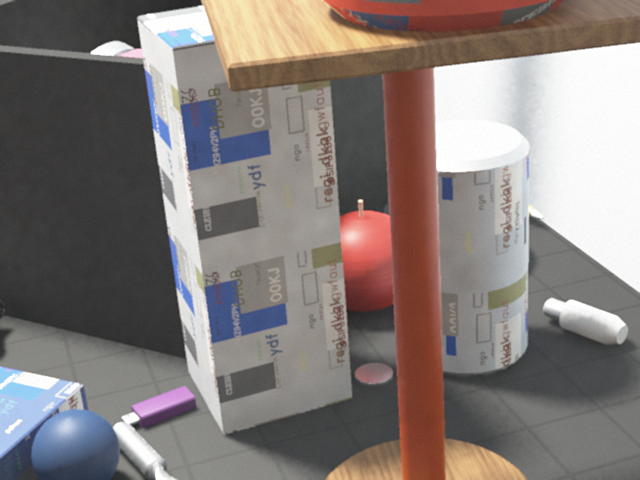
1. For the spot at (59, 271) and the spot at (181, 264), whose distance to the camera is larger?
the spot at (59, 271)
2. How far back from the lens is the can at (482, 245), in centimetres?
about 53.4 cm
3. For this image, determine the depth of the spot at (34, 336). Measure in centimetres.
about 64.4 cm
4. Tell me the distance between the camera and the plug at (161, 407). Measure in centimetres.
about 55.2 cm
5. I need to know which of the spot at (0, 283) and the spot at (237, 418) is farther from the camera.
the spot at (0, 283)
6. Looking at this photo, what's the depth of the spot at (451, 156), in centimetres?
about 52.5 cm
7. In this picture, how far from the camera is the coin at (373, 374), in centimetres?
about 57.6 cm
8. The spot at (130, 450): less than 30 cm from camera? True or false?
false
